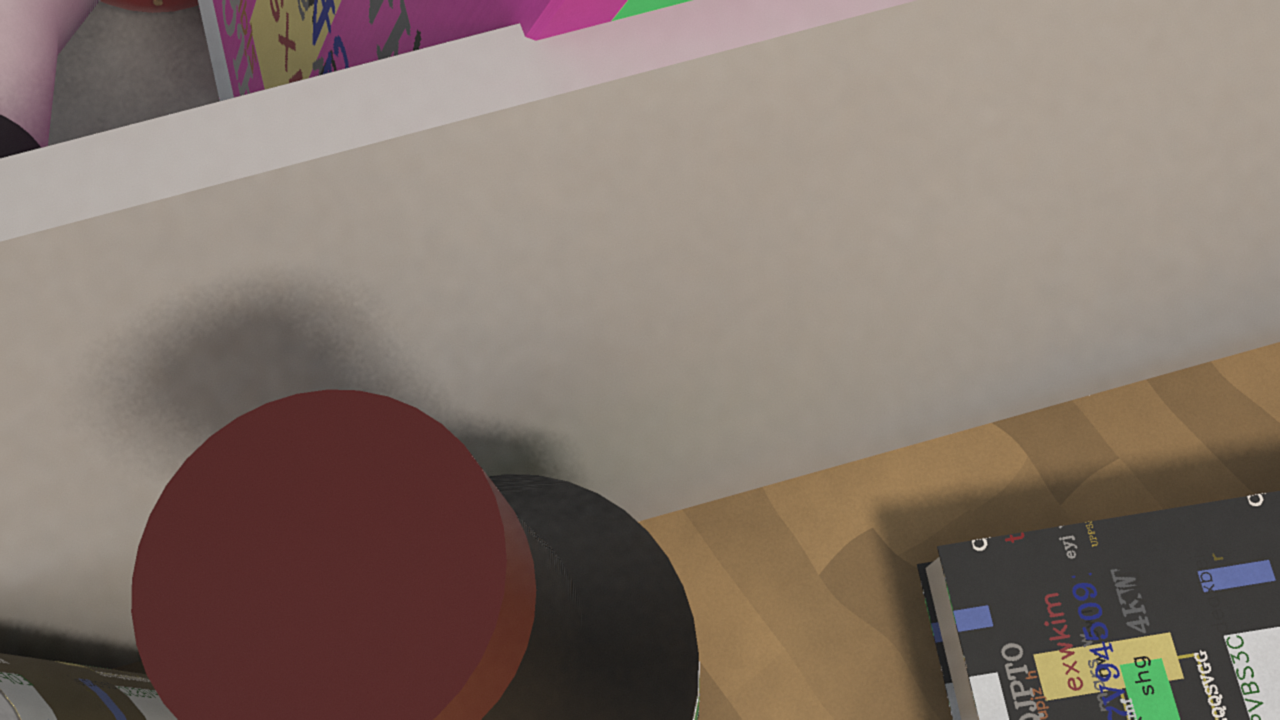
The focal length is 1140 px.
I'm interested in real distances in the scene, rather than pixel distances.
distance from the spot at <224, 45> to the spot at <341, 548>: 0.174 metres.
distance from the spot at <1003, 506> to the spot at <622, 496>: 0.111 metres.
distance from the spot at <427, 158> to the spot at <1183, 370>: 0.277 metres.
